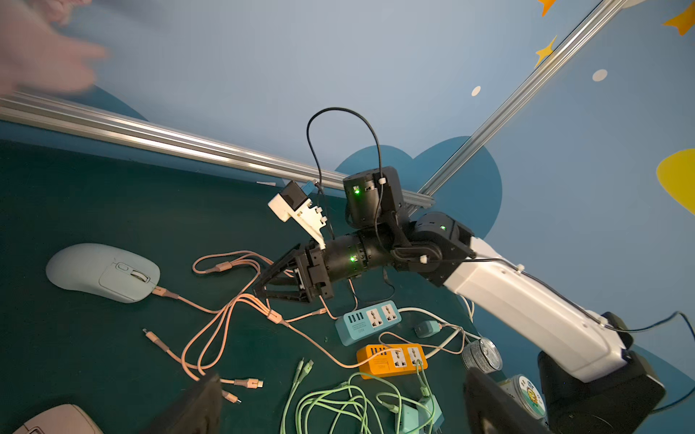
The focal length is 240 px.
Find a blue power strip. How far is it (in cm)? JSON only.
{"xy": [358, 324], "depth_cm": 45.5}
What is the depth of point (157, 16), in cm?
32.8
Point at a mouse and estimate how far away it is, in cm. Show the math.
Position in the image: (102, 270)
Edges: (97, 294), (108, 246)
Apparent size = sqrt((108 - 97)^2 + (294 - 246)^2) = 49 px
Physical size: about 5.6 cm
Depth = focal length * physical size / apparent size = 240 * 5.6 / 49 = 27.4 cm
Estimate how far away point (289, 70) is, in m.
0.44
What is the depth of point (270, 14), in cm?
37.4
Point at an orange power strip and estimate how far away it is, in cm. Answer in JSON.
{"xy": [392, 364], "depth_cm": 44.9}
